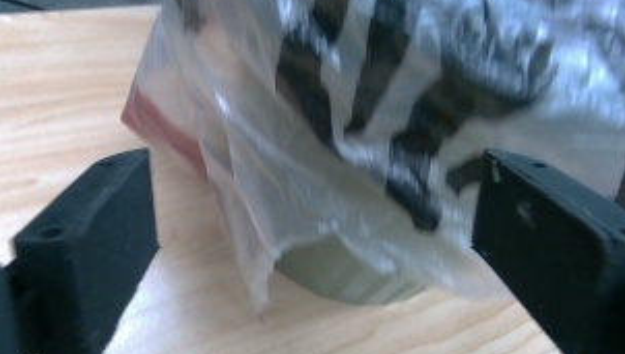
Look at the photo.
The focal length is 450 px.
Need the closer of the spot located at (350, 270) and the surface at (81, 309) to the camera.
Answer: The surface at (81, 309)
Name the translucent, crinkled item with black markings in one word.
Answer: Bag
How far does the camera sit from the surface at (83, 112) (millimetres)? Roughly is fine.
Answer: 303 mm
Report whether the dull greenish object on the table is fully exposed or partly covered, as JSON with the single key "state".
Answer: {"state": "partly covered"}
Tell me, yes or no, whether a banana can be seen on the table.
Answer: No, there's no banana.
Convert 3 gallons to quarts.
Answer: 12 quarts
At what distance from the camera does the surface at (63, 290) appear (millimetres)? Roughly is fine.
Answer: 64 mm
